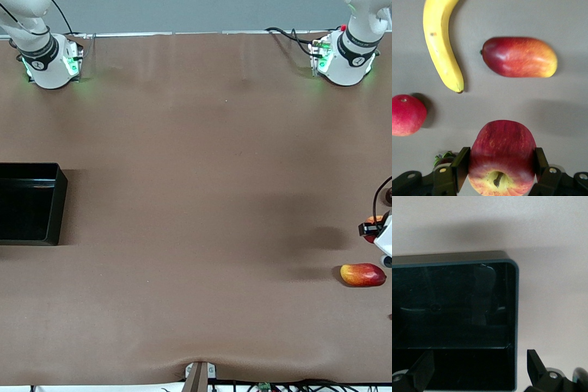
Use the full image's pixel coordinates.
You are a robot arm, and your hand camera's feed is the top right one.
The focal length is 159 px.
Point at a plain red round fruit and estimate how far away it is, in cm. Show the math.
Pixel: (403, 114)
Opposite edges: (403, 94), (403, 135)
Size in pixels = 135 − 94 = 41 px
Physical size ≈ 7.8 cm
Depth = focal length × physical size / size in pixels = 159 × 7.8 / 41 = 30.2 cm
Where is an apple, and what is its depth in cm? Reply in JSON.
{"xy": [501, 157], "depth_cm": 12.7}
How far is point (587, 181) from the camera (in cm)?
9.9
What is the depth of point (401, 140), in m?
0.371
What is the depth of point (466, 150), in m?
0.148
